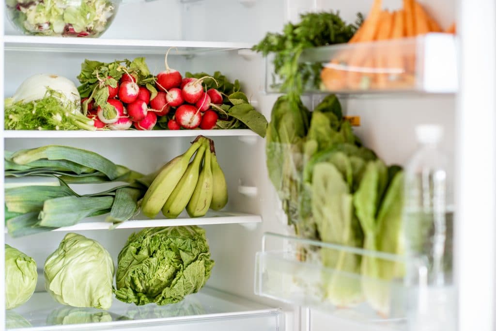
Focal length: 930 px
Query: Can you tell how far the bunch of green banana at pixel (188, 184) is from the camera?
Result: 6.0 ft from the camera.
Query: Guess the length of the green banana at pixel (168, 181).
Result: Somewhere around 0.6 ft.
Query: what depth is the bunch of red radish at pixel (161, 105) at
Result: About 6.1 ft from the camera.
Query: Would a 0.2 ft slot accommodate the green banana at pixel (168, 181) widthwise? Return a boolean.
Result: true
